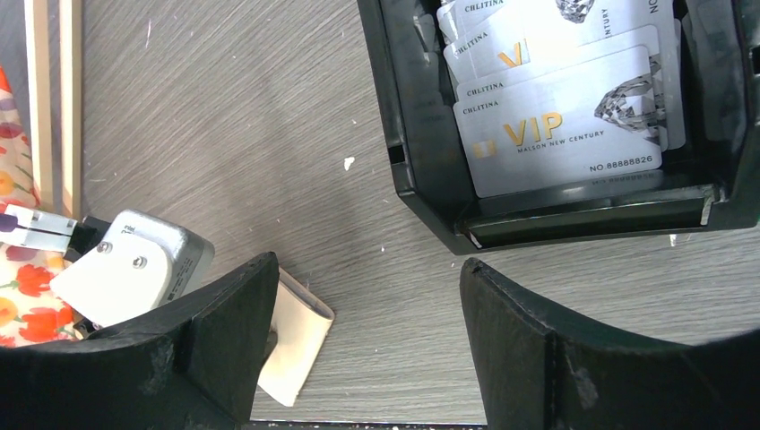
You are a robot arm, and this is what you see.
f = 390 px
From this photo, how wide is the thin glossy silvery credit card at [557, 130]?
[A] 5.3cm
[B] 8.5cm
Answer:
[A]
